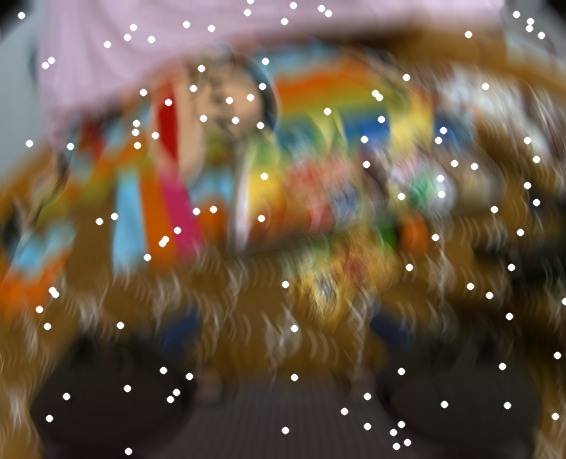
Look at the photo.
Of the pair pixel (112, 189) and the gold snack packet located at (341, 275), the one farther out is pixel (112, 189).
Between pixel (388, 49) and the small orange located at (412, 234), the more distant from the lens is pixel (388, 49).
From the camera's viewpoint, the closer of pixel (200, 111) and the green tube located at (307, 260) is the green tube located at (307, 260).
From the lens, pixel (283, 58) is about 52.0 cm away.
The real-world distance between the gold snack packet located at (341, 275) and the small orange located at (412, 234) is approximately 8.8 cm.
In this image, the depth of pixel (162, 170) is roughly 40.7 cm.
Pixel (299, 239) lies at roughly 27.9 cm from the camera.
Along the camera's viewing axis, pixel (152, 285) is 25.1 cm out.
